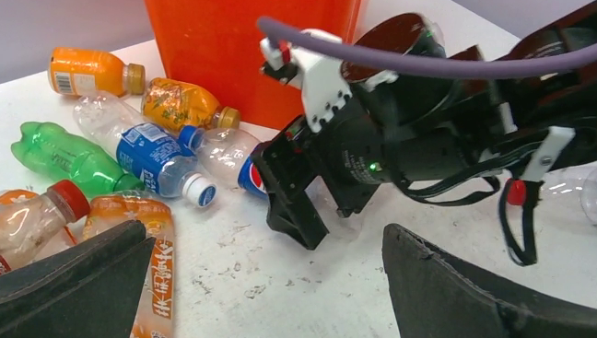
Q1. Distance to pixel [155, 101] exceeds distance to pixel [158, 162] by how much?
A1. Something like 0.072 metres.

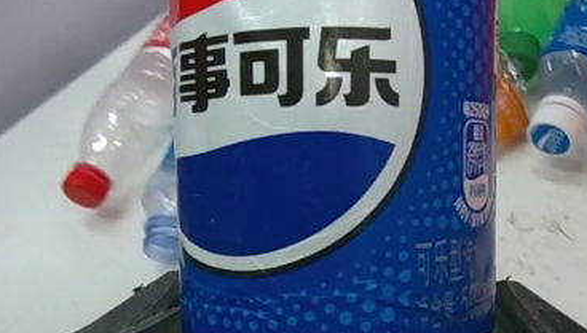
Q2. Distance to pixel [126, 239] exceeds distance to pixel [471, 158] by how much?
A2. Something like 0.418 metres.

